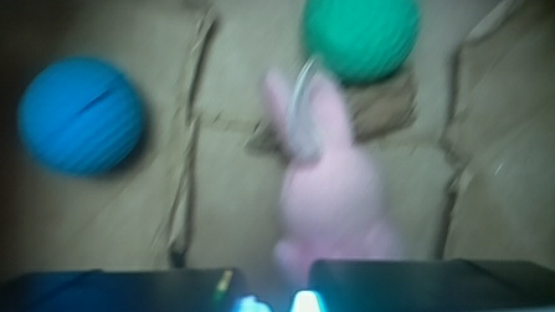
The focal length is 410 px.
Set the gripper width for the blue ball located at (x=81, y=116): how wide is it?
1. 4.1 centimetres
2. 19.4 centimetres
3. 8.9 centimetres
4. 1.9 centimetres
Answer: 1. 4.1 centimetres
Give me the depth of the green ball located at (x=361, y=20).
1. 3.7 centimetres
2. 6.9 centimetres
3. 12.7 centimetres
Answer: 3. 12.7 centimetres
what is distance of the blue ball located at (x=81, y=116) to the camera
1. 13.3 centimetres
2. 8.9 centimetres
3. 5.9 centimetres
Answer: 1. 13.3 centimetres
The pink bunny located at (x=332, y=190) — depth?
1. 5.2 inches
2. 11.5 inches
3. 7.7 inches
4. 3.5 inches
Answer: 1. 5.2 inches
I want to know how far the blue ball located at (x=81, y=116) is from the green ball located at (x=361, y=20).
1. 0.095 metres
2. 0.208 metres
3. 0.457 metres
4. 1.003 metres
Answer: 1. 0.095 metres
